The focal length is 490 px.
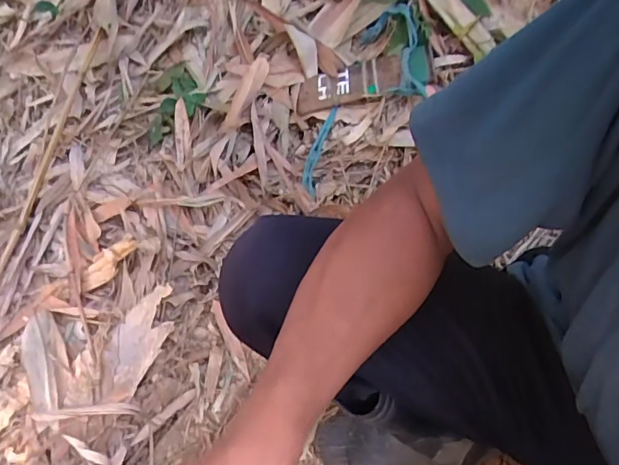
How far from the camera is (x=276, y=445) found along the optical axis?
282mm

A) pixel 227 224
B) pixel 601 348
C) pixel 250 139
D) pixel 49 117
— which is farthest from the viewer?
pixel 49 117

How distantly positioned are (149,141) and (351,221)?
688 mm

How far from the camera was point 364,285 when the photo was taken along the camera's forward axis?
1.097 ft

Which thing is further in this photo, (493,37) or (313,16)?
(313,16)

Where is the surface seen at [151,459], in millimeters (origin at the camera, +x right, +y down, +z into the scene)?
(-222, 318, 680)

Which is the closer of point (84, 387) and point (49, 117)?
point (84, 387)

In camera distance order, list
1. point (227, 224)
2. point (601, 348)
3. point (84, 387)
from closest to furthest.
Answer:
point (601, 348) < point (84, 387) < point (227, 224)

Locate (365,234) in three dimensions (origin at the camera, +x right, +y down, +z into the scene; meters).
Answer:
(0.041, 0.001, 0.353)

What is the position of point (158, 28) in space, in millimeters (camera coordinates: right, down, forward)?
(-339, -458, 1091)

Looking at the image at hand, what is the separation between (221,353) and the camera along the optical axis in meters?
0.751

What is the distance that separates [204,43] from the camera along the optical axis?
1.037 meters

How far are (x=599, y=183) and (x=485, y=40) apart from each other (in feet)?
2.294

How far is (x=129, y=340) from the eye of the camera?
752 mm

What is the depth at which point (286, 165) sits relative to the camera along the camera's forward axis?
34.97 inches

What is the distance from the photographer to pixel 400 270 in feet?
1.128

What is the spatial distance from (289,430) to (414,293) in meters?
0.132

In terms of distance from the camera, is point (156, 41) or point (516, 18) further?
point (156, 41)

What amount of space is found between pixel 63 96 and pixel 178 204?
1.381ft

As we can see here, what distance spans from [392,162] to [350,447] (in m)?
0.452

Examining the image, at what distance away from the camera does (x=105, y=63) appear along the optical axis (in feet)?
3.483

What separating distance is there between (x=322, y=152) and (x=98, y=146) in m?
0.445

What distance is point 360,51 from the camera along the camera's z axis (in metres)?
0.945
